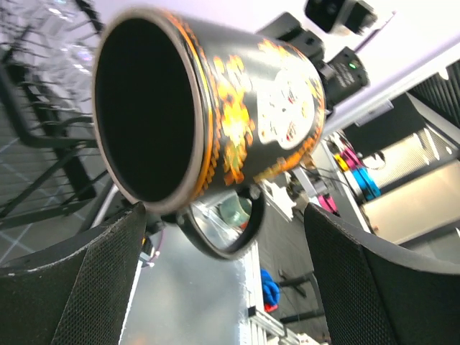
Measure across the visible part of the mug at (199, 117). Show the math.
Actual span ≈ 12.6 cm
Edge pixels: (97, 51), (282, 171)
Span in pixels = √((282 - 97)² + (171 - 51)²) = 221 px
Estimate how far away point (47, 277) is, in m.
0.07
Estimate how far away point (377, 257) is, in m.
0.08
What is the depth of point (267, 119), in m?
0.15
